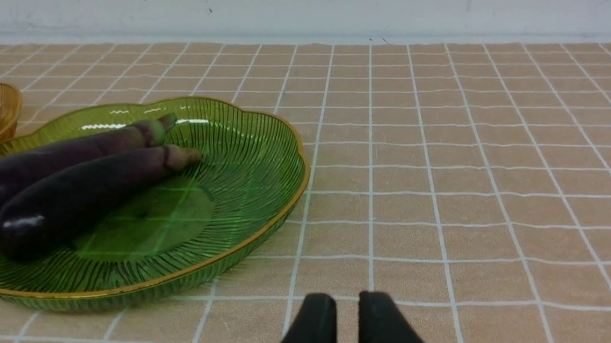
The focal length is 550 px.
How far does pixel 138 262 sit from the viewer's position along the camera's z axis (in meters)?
0.35

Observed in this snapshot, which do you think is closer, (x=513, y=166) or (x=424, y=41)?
(x=513, y=166)

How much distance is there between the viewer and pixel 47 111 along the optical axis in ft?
1.85

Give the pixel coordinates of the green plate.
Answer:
(270, 206)

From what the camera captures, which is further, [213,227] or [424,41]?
[424,41]

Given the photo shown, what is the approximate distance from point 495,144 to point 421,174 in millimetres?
86

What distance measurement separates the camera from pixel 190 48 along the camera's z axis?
0.71m

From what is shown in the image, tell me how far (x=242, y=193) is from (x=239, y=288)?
10.3 centimetres

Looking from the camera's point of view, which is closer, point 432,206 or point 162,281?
point 162,281

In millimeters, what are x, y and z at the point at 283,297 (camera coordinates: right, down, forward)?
(-13, 75, 322)

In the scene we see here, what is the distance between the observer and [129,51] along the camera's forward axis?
2.330 ft

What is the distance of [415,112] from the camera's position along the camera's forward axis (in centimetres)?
53.3

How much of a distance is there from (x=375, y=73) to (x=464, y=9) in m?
0.17

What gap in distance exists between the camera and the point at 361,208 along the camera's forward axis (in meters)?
0.40

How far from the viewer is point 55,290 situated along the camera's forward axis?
0.34 m

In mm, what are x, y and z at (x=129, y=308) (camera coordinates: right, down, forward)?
(-101, 79, 319)

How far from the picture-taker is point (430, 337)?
291 millimetres

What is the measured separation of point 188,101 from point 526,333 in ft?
1.04
